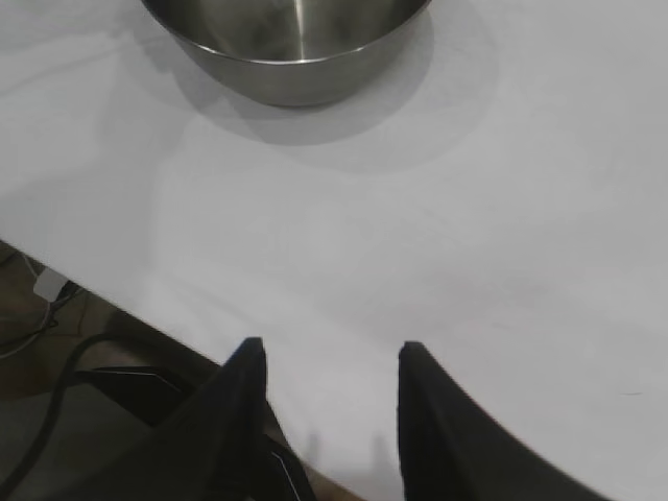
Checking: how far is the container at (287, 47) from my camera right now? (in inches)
13.8 in.
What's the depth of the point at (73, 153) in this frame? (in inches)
12.6 in.
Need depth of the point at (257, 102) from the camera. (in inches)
13.2 in.
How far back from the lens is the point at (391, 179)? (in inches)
12.4 in.
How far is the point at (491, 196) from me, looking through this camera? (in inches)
12.1 in.
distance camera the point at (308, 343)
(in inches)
10.7 in.
